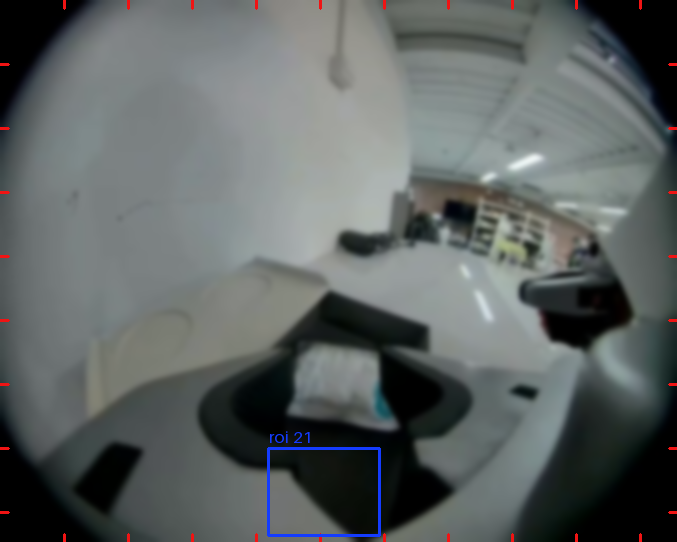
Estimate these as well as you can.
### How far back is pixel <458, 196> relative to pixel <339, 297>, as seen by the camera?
330.9 centimeters

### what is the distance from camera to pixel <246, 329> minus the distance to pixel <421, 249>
-51.7 centimeters

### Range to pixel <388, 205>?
109.1 centimeters

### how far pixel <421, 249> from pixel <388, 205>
59.8 centimeters

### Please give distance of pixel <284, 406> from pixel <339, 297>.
13.3 centimeters

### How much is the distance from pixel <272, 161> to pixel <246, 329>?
29.0 centimeters

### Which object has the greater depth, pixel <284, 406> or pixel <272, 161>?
Pixel <272, 161>

